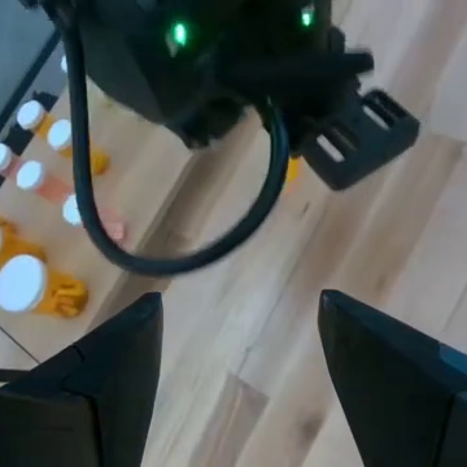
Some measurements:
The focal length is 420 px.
left or right for the bottle at pixel column 34, row 289
left

If the gripper moves 0.35 m in the direction it points, is it still short of the bottle at pixel column 34, row 289, or not? (Y/N)
N

